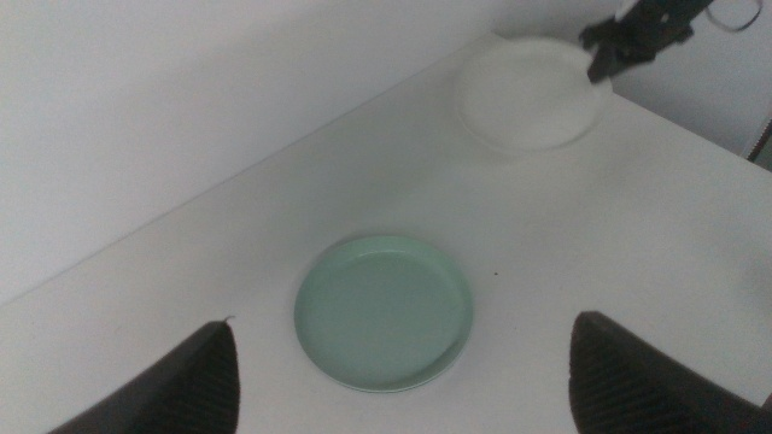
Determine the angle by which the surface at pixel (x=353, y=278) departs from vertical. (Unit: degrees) 89
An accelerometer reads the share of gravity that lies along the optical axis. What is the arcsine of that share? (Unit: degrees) 51
